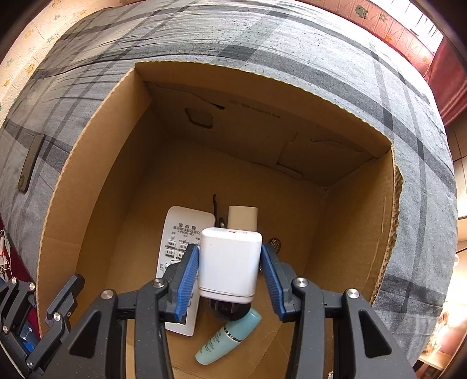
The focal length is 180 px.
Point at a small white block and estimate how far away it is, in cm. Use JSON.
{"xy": [242, 217], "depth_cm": 15.8}
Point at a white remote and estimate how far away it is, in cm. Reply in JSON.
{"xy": [178, 245], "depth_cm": 15.7}
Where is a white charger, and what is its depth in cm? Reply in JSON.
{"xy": [229, 262], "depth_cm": 10.8}
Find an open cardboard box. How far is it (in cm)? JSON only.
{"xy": [96, 163], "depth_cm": 10.8}
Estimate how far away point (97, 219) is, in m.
0.130
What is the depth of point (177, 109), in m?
0.151
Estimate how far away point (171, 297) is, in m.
0.068
